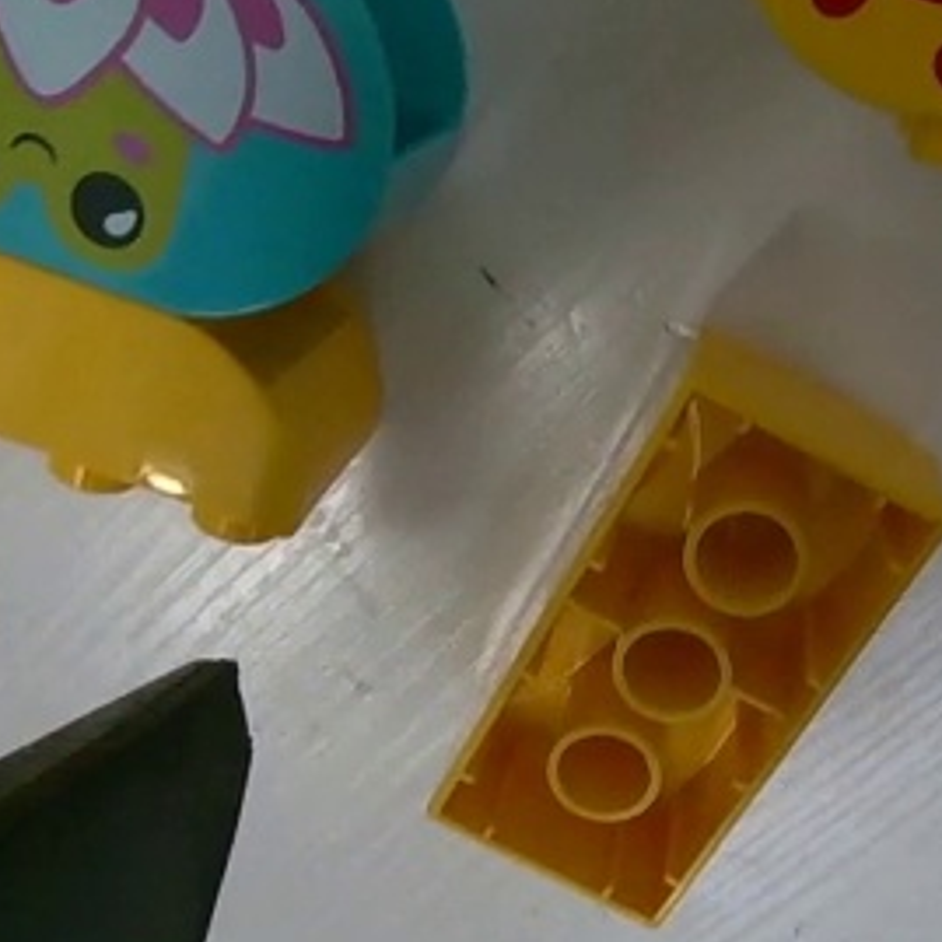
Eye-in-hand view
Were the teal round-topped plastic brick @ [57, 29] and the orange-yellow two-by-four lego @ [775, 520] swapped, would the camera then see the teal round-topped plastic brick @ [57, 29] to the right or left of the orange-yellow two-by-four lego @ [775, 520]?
right

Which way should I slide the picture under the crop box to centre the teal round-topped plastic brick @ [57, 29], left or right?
right

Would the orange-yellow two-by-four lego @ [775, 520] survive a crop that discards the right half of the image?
no

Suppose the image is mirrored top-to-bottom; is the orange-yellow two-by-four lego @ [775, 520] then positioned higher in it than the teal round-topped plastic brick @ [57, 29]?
yes

